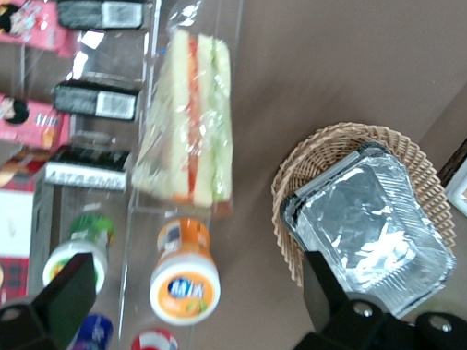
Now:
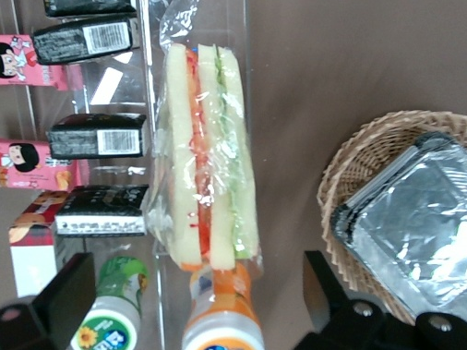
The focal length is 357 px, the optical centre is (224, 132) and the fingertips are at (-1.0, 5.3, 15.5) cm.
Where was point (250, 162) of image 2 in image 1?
[231, 131]
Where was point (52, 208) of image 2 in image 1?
[34, 161]
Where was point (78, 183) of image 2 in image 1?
[63, 142]
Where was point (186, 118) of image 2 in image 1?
[185, 88]
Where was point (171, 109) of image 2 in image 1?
[173, 79]
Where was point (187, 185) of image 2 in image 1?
[181, 140]
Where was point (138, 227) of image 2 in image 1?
[119, 184]
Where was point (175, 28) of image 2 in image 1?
[182, 17]
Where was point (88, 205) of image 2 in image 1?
[77, 159]
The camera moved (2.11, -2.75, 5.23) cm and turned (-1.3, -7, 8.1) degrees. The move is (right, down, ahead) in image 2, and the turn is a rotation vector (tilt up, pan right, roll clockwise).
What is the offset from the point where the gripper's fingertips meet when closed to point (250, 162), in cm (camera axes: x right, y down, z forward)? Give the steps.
In image 1: (231, 131)
Lens distortion: small
Without the rotation = (231, 131) rotated by (1.3, 7, -8.1) degrees = (274, 119)
Disparity in y = 119 - 162 = -43 px
Pixels from centre = 119 - 132 = -13 px
Depth = (focal length × move down - pixels from centre × move ahead) / disparity = (357 × (-2.75) - (-13) × 5.23) / (-43) = (-981.75 - (-67.99)) / (-43) = -913.76 / (-43) = 21.3 cm
Right of the camera = (x - centre x) × depth / focal length = (250 - 224) × 21.3 / 357 = 1.6 cm
Down from the camera = (y - centre y) × depth / focal length = (162 - 132) × 21.3 / 357 = 1.8 cm
Offset = (right, down, depth) - fingertips = (1.6, 1.8, 21.3) - (-1.0, 5.3, 15.5) = (2.6, -3.5, 5.8) cm
Between the fingers? no
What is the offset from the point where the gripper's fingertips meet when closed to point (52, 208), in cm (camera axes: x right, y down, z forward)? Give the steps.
In image 1: (34, 161)
Lens distortion: small
Without the rotation = (34, 161) rotated by (1.3, 7, -8.1) degrees = (92, 174)
Disparity in x = 92 - 52 = 40 px
Pixels from centre = 92 - 224 = -132 px
Depth = (focal length × move right - pixels from centre × move ahead) / disparity = (357 × 2.11 - (-132) × 5.23) / 40 = (753.27 - (-690.36)) / 40 = 1443.63 / 40 = 36.1 cm
Right of the camera ≈ -17.6 cm
Down from the camera ≈ 7.7 cm
Offset = (right, down, depth) - fingertips = (-17.6, 7.7, 36.1) - (-1.0, 5.3, 15.5) = (-16.6, 2.4, 20.6) cm
Between the fingers? no
